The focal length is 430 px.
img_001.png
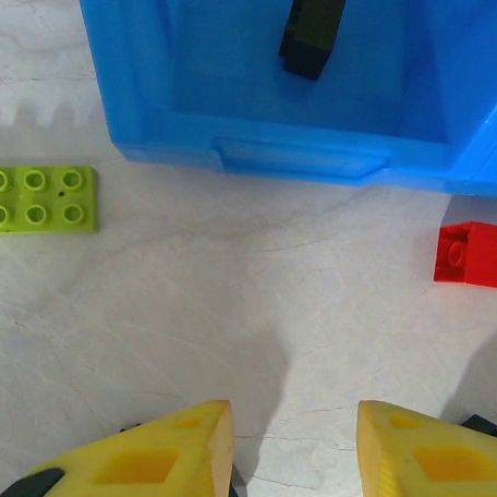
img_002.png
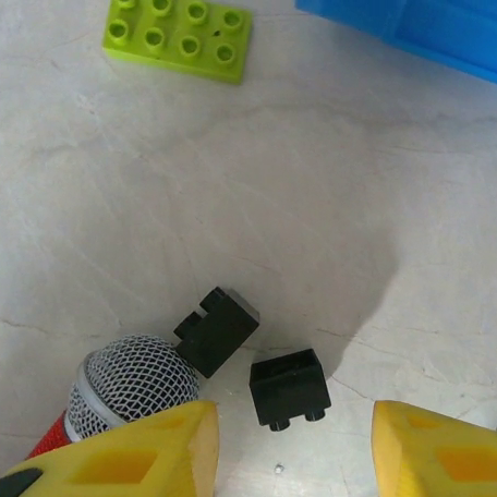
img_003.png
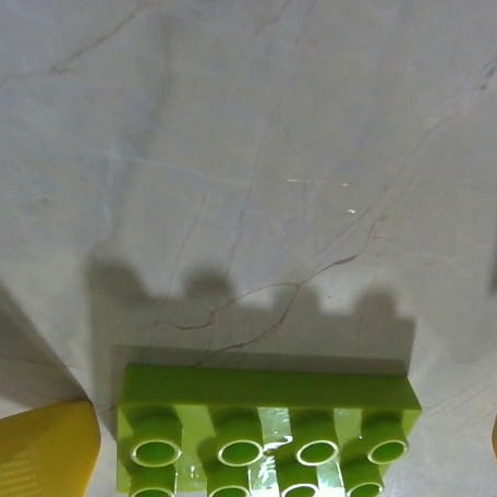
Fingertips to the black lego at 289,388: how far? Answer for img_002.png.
3.4 inches from the fingertips.
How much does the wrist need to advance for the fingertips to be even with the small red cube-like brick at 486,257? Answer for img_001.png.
5.0 inches in the pointing direction.
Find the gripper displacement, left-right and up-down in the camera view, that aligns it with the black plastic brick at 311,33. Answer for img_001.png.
0.4 inches to the right and 3.2 inches up, then it's aligned.
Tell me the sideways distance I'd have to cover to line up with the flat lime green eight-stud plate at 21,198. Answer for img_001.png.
It comes to 5.0 inches to the left.
